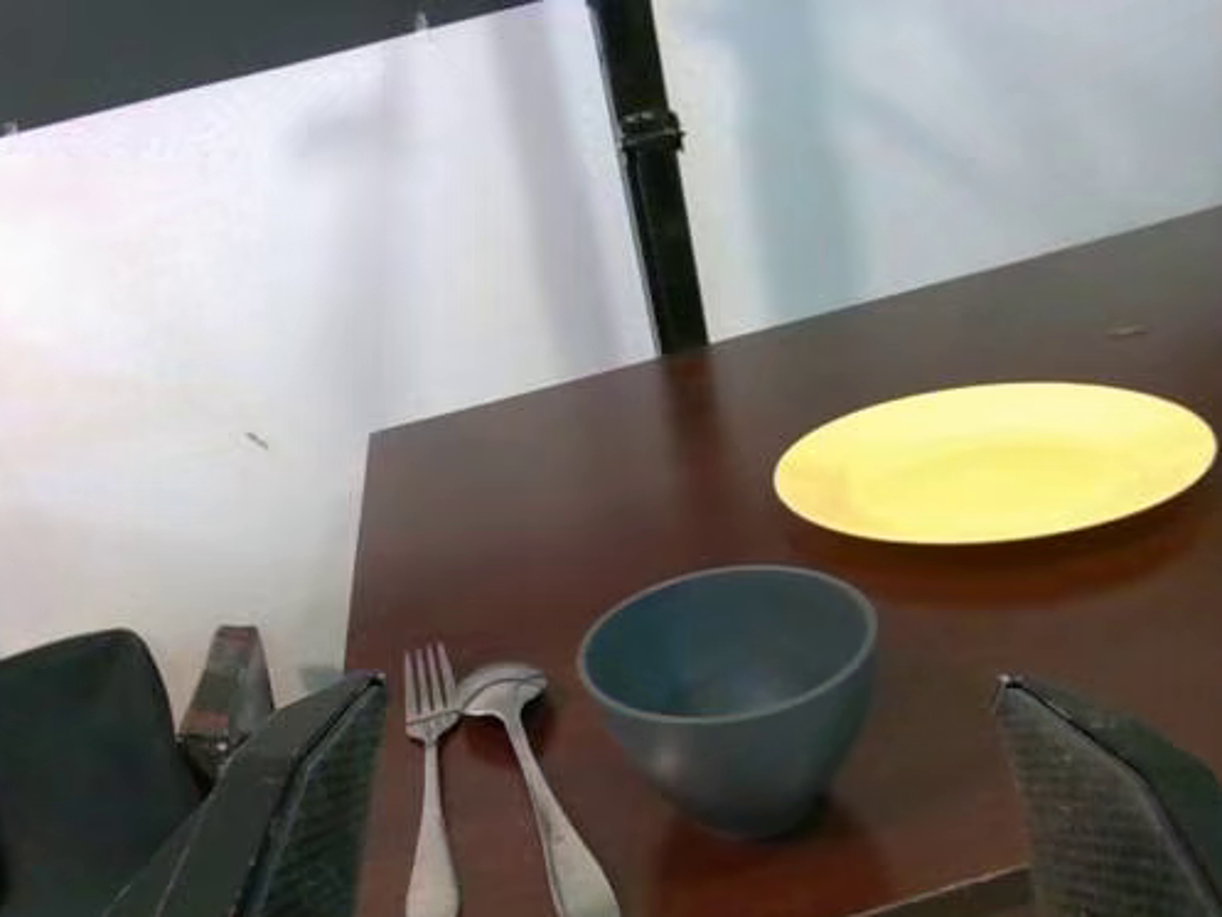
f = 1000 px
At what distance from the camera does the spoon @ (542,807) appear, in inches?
13.5 inches.
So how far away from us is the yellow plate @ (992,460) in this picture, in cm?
It's roughly 51.3 centimetres from the lens.
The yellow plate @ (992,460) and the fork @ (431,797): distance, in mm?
Approximately 334 millimetres.
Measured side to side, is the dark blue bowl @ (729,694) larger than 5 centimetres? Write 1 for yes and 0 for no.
1
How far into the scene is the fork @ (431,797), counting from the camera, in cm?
Roughly 36.7 centimetres from the viewpoint.
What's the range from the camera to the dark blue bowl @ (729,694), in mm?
That's 343 millimetres.
